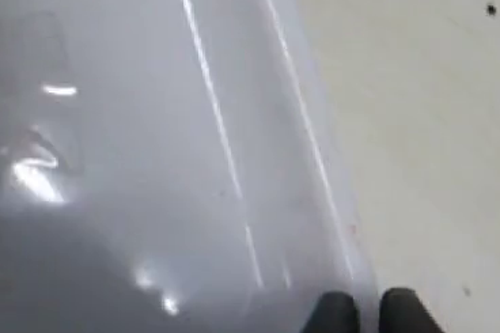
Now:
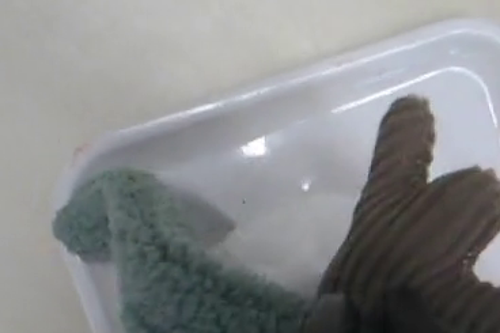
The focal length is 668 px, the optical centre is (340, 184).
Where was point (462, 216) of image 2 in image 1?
out of view
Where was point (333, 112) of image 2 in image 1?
out of view
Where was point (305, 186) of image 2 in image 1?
out of view
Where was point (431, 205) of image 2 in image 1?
out of view
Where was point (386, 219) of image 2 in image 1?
out of view
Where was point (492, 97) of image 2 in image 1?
out of view
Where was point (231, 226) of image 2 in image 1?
out of view
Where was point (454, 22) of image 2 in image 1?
out of view
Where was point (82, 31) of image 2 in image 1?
out of view
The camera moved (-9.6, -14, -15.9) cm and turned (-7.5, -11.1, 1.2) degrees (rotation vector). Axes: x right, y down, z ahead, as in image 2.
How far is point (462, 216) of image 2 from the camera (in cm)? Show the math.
Match in image 1: out of view, so can't triangulate
Depth ≈ 13.3 cm
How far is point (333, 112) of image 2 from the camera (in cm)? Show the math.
Match in image 1: out of view, so can't triangulate
Depth ≈ 26.7 cm
